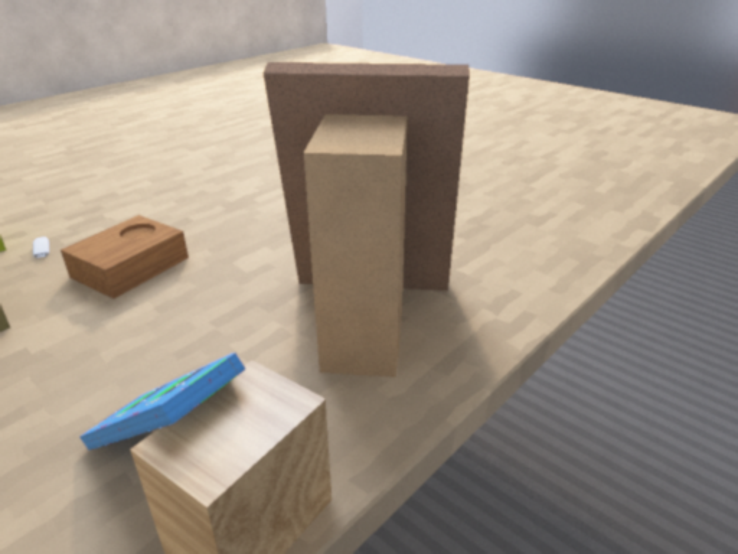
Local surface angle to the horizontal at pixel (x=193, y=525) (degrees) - 90°
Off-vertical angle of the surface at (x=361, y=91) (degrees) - 14°
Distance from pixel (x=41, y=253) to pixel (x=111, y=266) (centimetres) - 13 centimetres
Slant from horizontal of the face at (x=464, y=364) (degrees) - 0°
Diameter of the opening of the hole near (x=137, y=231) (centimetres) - 3 centimetres
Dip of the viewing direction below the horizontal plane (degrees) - 32°
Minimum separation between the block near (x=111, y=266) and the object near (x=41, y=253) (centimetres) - 5 centimetres
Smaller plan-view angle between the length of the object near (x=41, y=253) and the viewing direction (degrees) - 26°
